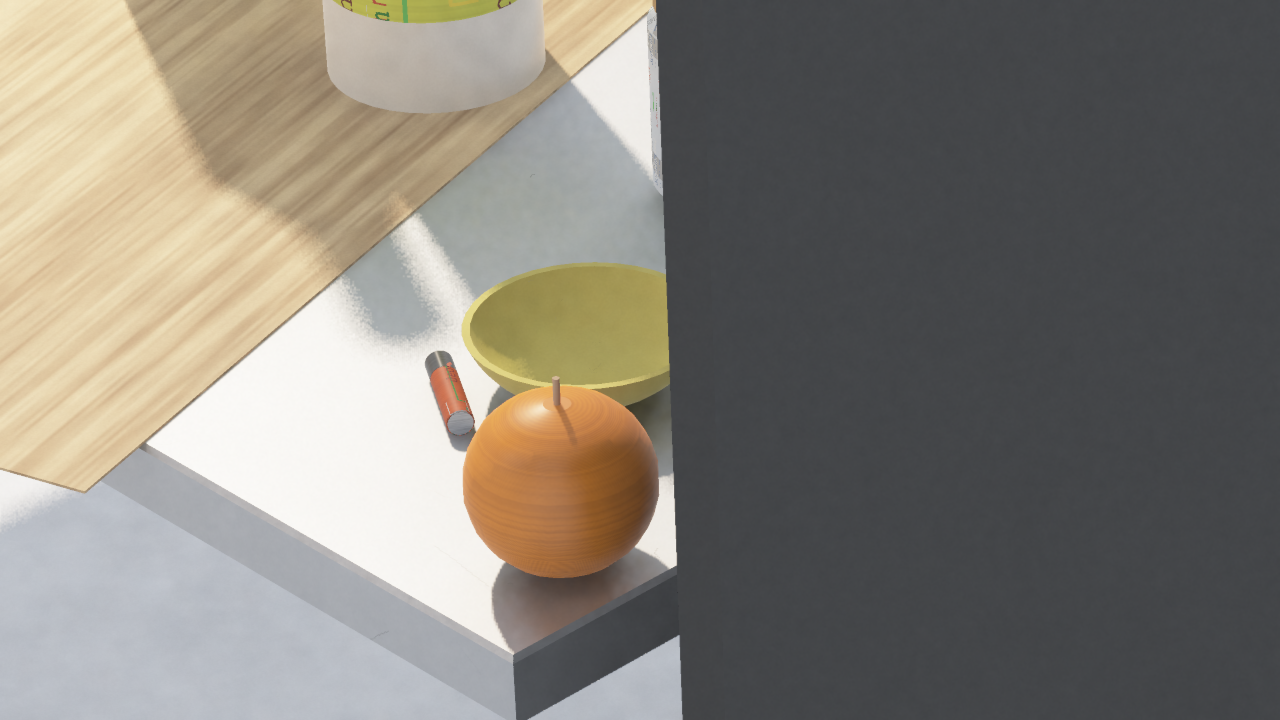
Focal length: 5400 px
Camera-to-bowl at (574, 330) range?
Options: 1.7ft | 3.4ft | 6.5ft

6.5ft

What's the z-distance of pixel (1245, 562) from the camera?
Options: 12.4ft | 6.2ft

6.2ft

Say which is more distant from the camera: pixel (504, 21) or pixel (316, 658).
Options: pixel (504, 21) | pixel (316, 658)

pixel (316, 658)

